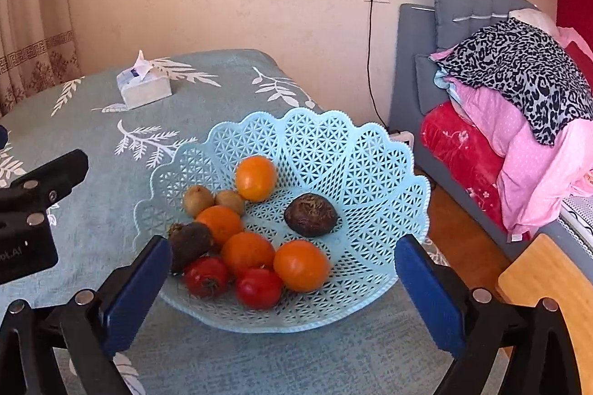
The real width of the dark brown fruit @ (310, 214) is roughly 3.7 centimetres.
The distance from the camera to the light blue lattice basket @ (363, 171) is 24.1 centimetres.
